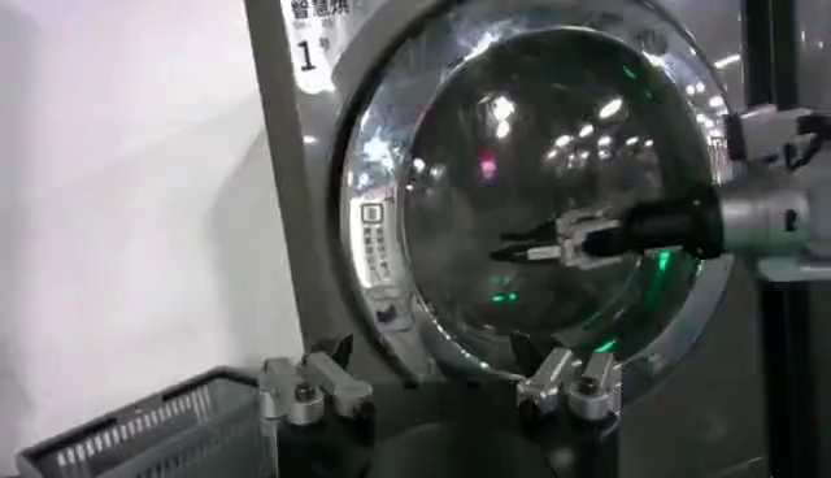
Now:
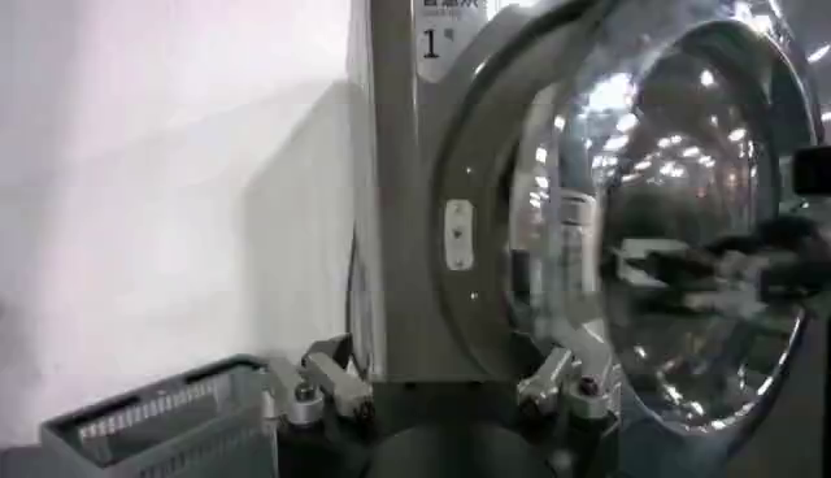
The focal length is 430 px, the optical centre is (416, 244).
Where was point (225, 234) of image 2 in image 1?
[192, 253]
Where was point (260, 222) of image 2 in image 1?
[225, 238]
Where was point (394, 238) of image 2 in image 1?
[297, 249]
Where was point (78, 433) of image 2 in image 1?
[54, 460]
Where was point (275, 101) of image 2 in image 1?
[227, 118]
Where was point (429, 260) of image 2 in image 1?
[333, 267]
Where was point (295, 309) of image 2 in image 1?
[269, 318]
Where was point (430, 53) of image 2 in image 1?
[307, 65]
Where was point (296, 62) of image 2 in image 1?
[244, 77]
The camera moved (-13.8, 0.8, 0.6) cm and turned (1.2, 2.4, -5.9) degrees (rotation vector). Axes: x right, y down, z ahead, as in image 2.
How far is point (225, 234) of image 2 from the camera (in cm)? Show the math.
Same point in image 1: (192, 253)
Lens distortion: small
With the camera's turn undone = (192, 253) rotated by (-1.2, -2.4, 5.9) degrees = (168, 238)
Parallax in x = 168 − 225 = -57 px
Pixels from centre = 168 − 416 = -248 px
Depth = (focal length × move right − pixels from centre × move ahead) / parallax = (430 × (-13.8) − (-248) × 0.6) / (-57) = (-5934 − (-148.8)) / (-57) = -5785.2 / (-57) = 101.5 cm
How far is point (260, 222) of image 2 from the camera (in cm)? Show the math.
Same point in image 1: (225, 238)
Lens distortion: small
With the camera's turn undone = (225, 238) rotated by (-1.2, -2.4, 5.9) degrees = (204, 226)
Parallax in x = 204 − 260 = -56 px
Pixels from centre = 204 − 416 = -212 px
Depth = (focal length × move right − pixels from centre × move ahead) / parallax = (430 × (-13.8) − (-212) × 0.6) / (-56) = (-5934 − (-127.2)) / (-56) = -5806.8 / (-56) = 103.7 cm
